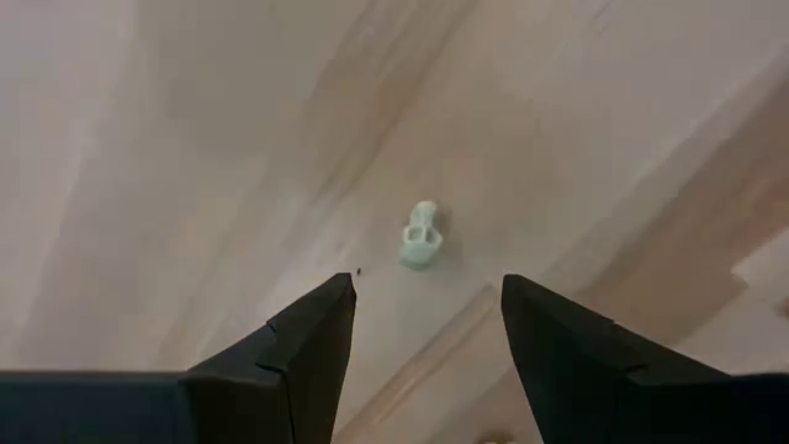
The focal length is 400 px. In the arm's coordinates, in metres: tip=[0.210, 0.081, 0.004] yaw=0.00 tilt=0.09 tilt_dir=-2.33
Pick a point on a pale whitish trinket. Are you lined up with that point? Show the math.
Pale whitish trinket: at (419, 234)
Spot straight below the gripper: (432, 254)
Offset right in the image: about -0.005 m
Offset up in the image: about 0.007 m
Image right, in the arm's axes = (cos(yaw), sin(yaw)) = (cos(0.00), sin(0.00)) = (1.000, 0.000)
Image up, in the arm's axes = (-sin(yaw), cos(yaw)) = (0.000, 1.000)
Move = offset right * image right + offset up * image up = -0.005 * (1.000, 0.000) + 0.007 * (0.000, 1.000) = (-0.005, 0.007) m
New position = tip + move = (0.210, 0.081) + (-0.005, 0.007) = (0.205, 0.088) m
Distance to move = sqrt((-0.005)^2 + 0.007^2) = 0.009 m
Lined up (within 0.02 m)? 0.009 < 0.02, so yes
